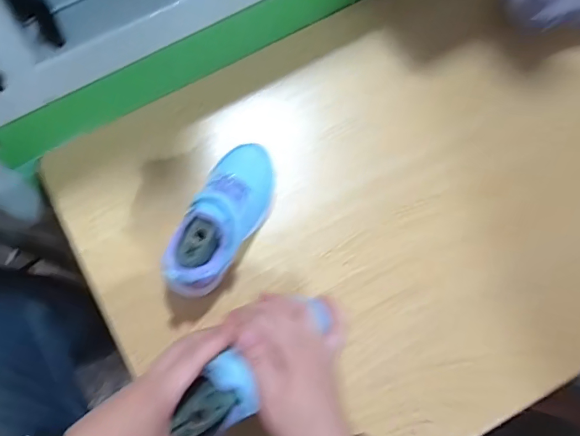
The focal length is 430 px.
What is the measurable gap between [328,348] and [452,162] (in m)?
0.254

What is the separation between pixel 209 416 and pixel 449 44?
0.499 meters

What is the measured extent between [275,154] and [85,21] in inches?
9.31

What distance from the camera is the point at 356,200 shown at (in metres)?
0.491

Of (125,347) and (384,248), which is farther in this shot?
(384,248)

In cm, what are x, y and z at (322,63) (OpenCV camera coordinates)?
(3.6, -19.0, 54.9)

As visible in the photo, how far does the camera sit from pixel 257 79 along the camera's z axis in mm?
526

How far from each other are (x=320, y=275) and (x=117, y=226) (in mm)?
223

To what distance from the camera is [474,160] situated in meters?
0.519

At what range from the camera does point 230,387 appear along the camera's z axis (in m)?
0.343

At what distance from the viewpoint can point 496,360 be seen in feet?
1.554

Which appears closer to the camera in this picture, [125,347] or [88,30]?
[88,30]

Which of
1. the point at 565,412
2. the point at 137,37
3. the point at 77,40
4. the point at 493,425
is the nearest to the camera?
the point at 77,40

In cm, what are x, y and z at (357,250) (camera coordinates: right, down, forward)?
(6.8, 3.5, 48.0)

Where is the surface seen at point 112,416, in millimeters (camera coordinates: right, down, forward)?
(-134, 150, 308)

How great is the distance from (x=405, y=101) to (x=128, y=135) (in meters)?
0.324

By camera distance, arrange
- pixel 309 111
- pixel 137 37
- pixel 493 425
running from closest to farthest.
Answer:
pixel 137 37 < pixel 493 425 < pixel 309 111

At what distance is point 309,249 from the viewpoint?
47.0 centimetres

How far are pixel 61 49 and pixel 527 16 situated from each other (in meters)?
0.495

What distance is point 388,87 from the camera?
0.546m

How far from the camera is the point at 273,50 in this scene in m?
0.539

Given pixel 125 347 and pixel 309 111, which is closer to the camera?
pixel 125 347

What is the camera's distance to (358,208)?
48.8 centimetres
